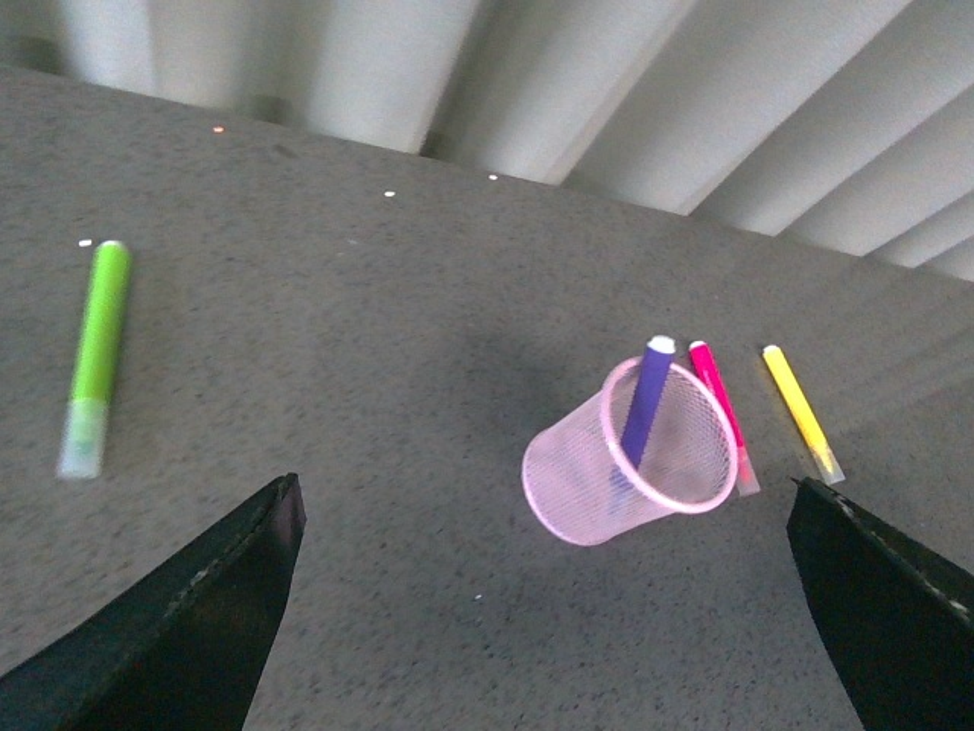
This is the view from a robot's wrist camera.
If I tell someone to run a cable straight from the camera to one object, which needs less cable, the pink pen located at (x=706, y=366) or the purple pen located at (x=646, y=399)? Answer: the purple pen
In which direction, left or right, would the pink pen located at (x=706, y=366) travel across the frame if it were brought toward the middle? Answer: left
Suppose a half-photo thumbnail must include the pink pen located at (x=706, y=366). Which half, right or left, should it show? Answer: right
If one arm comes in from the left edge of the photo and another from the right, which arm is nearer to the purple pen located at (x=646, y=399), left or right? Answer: right
